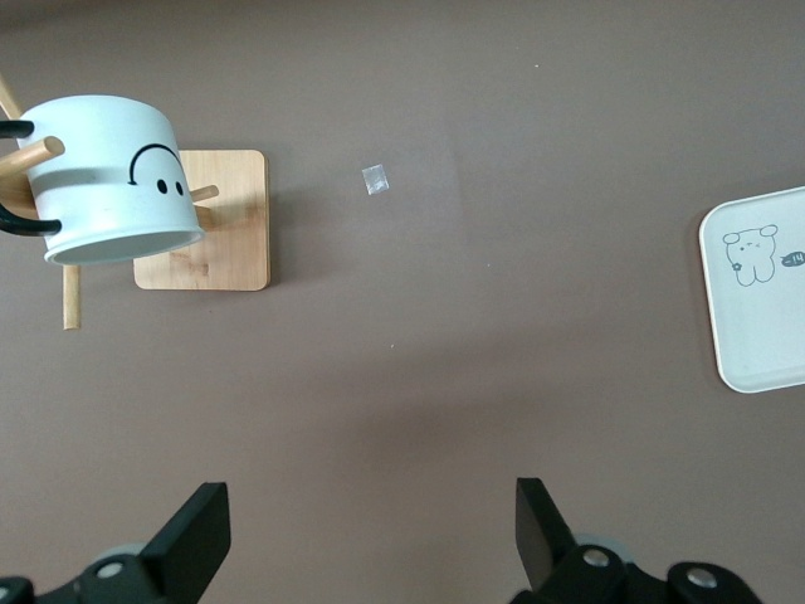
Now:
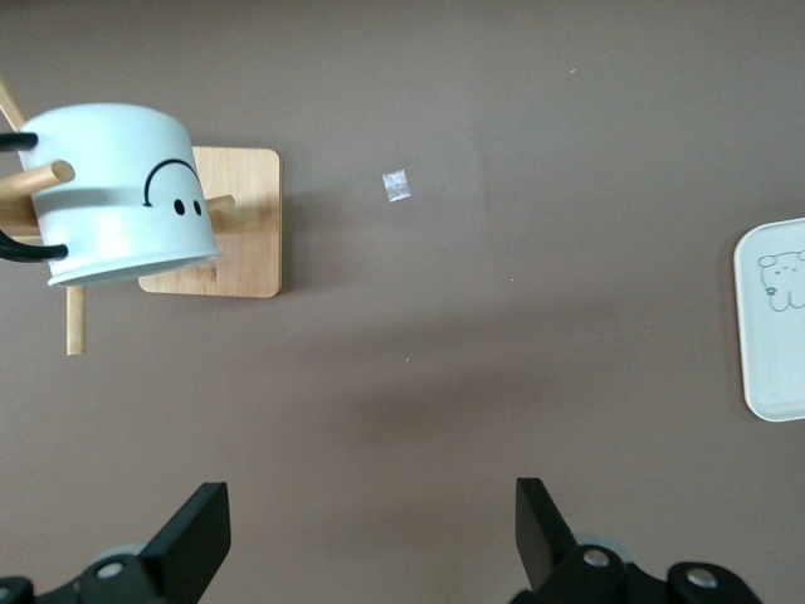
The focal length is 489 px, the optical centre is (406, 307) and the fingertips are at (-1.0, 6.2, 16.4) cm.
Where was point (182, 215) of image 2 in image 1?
[165, 193]
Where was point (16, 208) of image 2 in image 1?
[16, 191]
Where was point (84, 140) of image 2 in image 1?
[75, 125]
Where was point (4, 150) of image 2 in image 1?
[3, 136]
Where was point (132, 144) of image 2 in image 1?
[118, 129]
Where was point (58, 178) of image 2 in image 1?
[50, 151]
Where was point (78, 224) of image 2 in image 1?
[71, 201]
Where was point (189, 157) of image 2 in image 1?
[171, 144]
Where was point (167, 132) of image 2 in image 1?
[151, 120]
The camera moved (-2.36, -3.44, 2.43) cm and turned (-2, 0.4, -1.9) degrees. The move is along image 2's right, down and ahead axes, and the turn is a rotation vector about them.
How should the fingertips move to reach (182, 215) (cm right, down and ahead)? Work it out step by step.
Same point in image 1: (165, 193)
Lens distortion: small
Corrected for the turn = (165, 193) rotated by (2, -0.4, 1.9) degrees = (163, 166)
Parallax in y = 166 - 215 = -49 px
Pixels from centre = 166 - 307 = -141 px
Depth = (focal length * move down - pixels from centre * move ahead) / parallax = (489 * (-3.44) - (-141) * 2.43) / (-49) = (-1682.16 - (-342.63)) / (-49) = -1339.53 / (-49) = 27.3 cm
Right of the camera = (x - centre x) * depth / focal length = (182 - 406) * 27.3 / 489 = -12.5 cm
Down from the camera = (y - centre y) * depth / focal length = (215 - 307) * 27.3 / 489 = -5.1 cm
Offset = (right, down, depth) - fingertips = (-12.5, -5.1, 27.3) - (-1.0, 6.2, 16.4) = (-11.5, -11.3, 10.9) cm
Between the fingers? no
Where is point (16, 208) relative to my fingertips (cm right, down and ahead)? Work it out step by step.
Same point in image 1: (16, 191)
Lens distortion: small
Corrected for the turn = (16, 191) rotated by (2, -0.4, 1.9) degrees = (11, 159)
Parallax in y = 159 - 208 = -49 px
Pixels from centre = 159 - 307 = -148 px
Depth = (focal length * move down - pixels from centre * move ahead) / parallax = (489 * (-3.44) - (-148) * 2.43) / (-49) = (-1682.16 - (-359.64)) / (-49) = -1322.52 / (-49) = 27.0 cm
Right of the camera ≈ -21.8 cm
Down from the camera ≈ -5.5 cm
Offset = (right, down, depth) - fingertips = (-21.8, -5.5, 27.0) - (-1.0, 6.2, 16.4) = (-20.8, -11.7, 10.6) cm
Between the fingers? no
